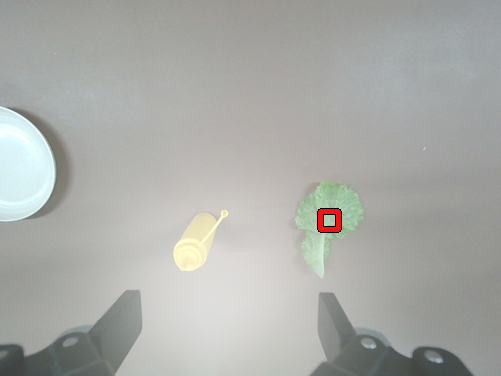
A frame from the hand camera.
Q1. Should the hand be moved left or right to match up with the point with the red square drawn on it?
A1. right

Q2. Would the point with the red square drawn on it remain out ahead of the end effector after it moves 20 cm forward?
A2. yes

